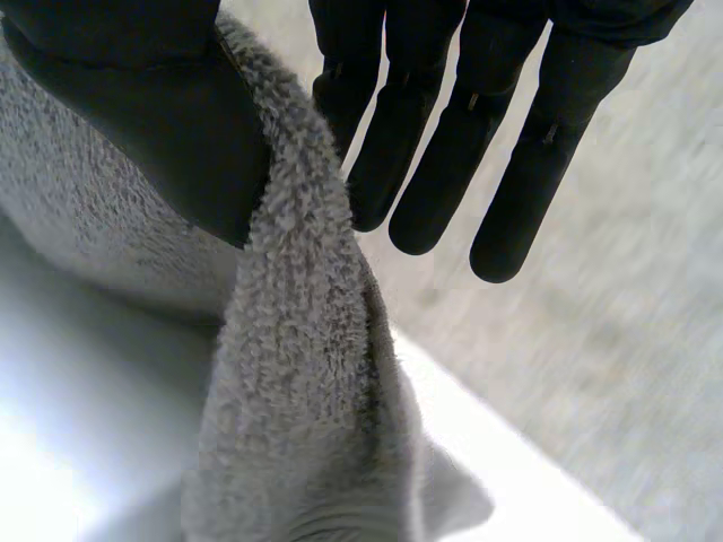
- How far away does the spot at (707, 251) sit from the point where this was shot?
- It's about 45.1 cm away.
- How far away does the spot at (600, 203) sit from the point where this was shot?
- It's about 48.8 cm away.
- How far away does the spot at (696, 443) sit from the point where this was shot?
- It's about 47.1 cm away.
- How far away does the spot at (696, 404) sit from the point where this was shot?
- It's about 46.8 cm away.
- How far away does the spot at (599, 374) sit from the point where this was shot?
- It's about 50.3 cm away.
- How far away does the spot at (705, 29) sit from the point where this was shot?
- It's about 43.5 cm away.
